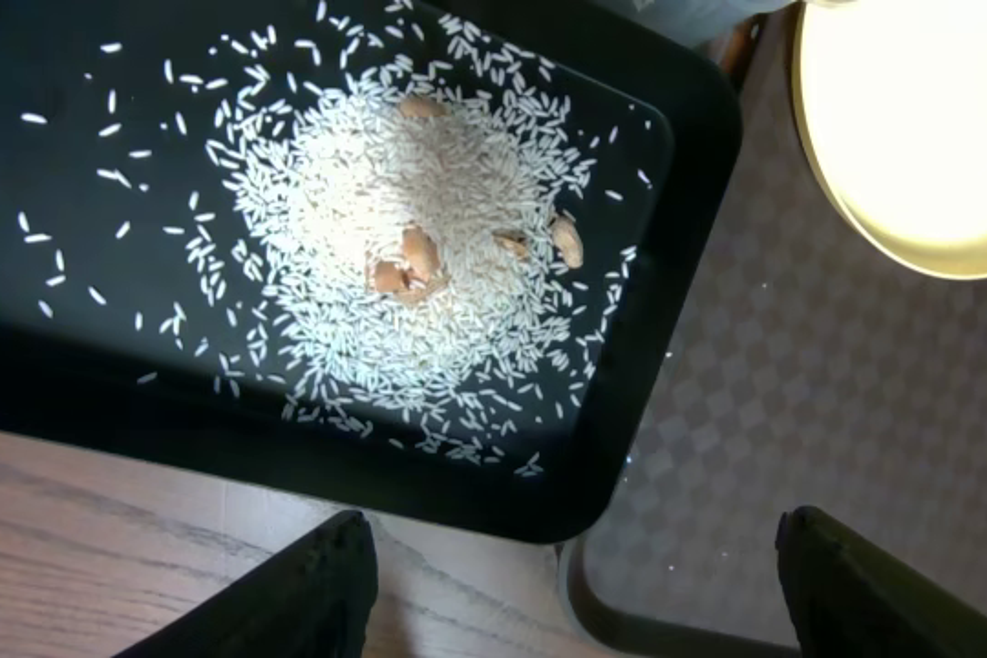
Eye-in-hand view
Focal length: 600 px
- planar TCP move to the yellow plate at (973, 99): right 18.8 centimetres, up 4.8 centimetres
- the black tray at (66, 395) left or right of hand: left
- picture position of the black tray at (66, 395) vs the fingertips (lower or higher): higher
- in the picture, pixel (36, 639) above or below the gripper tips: below
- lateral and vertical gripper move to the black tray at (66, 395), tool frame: left 17.4 centimetres, down 3.7 centimetres
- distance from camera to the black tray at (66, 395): 20.3 centimetres
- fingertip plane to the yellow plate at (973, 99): 22.5 centimetres
